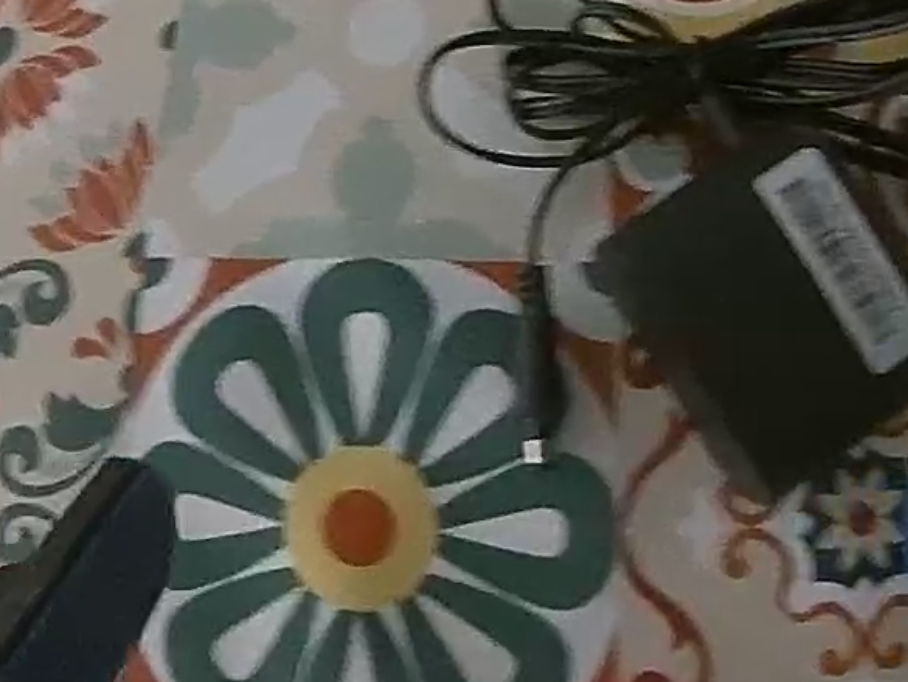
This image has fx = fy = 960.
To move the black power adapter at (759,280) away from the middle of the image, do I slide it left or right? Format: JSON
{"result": "right"}

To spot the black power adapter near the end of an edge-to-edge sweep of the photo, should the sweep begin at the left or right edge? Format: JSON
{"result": "left"}

